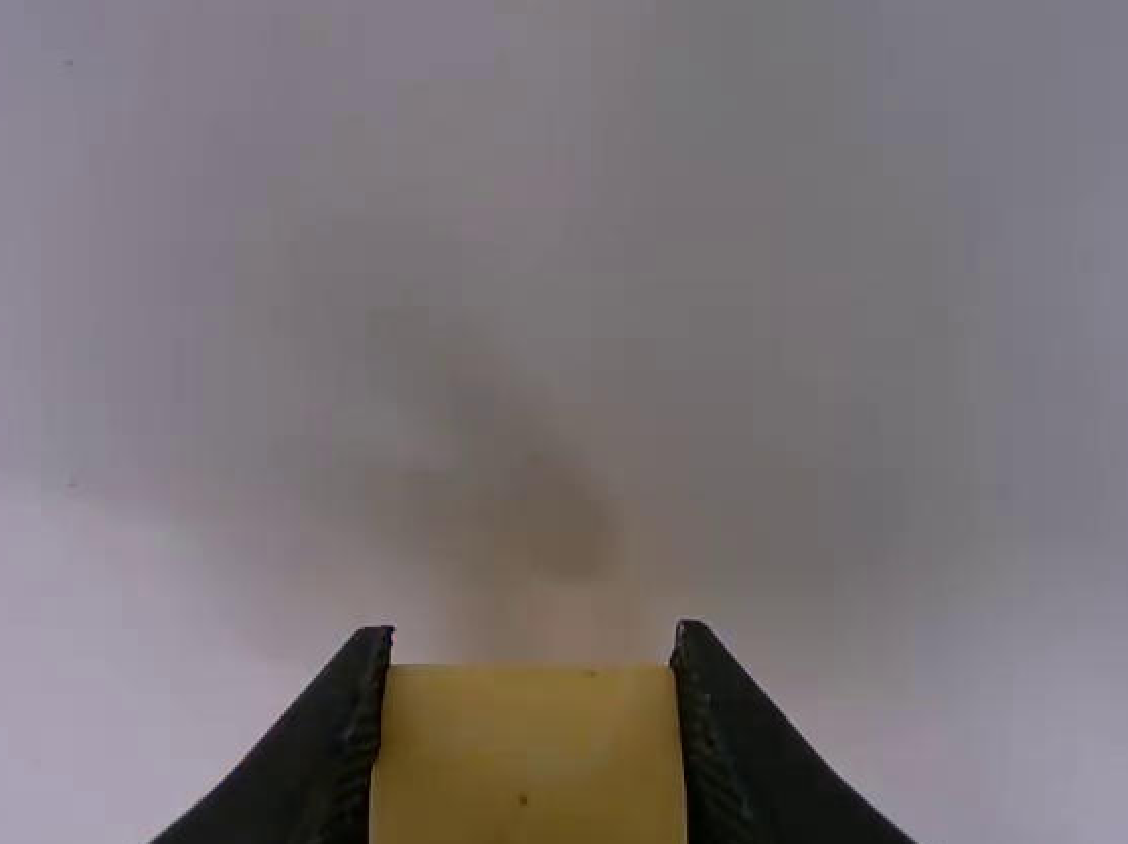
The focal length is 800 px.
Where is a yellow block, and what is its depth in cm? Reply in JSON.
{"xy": [507, 760], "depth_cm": 8.3}
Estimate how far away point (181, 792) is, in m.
0.16
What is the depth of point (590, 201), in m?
0.08
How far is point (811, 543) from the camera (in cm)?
9.9
